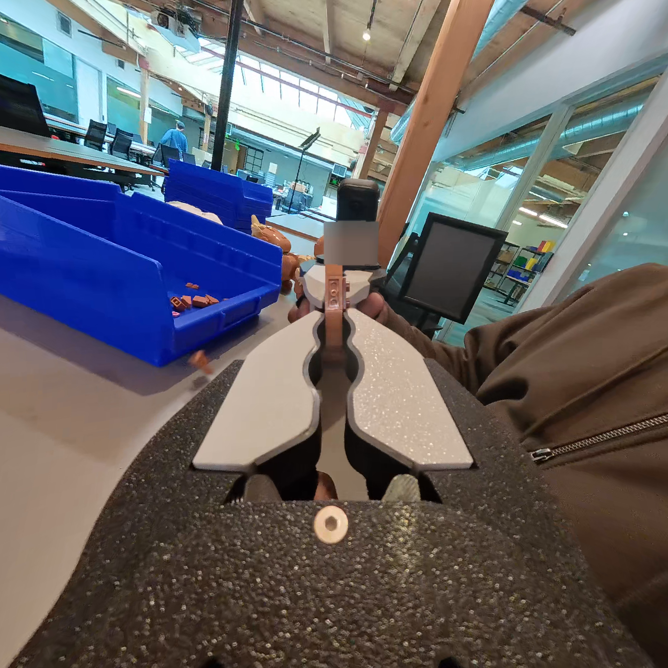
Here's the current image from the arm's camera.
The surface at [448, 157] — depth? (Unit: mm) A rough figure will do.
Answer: 4812
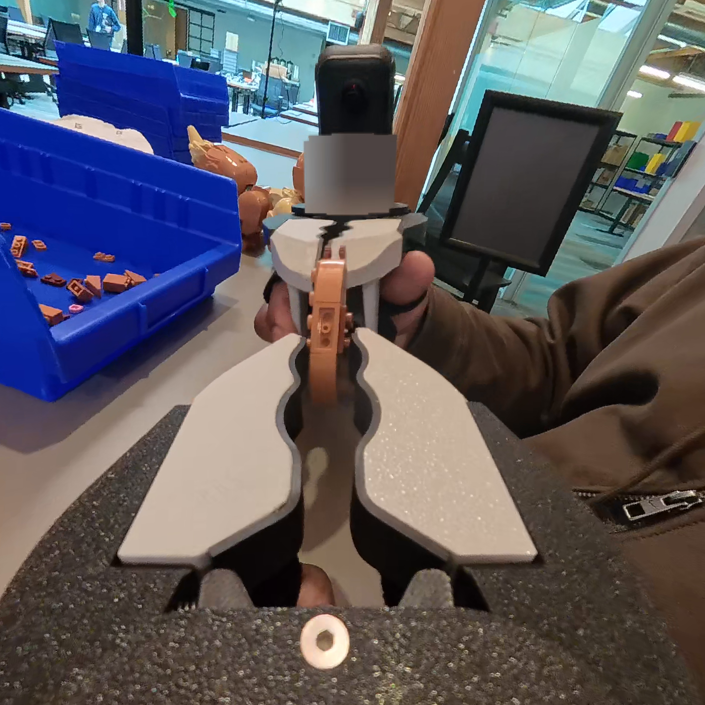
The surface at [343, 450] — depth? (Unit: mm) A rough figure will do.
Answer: 253
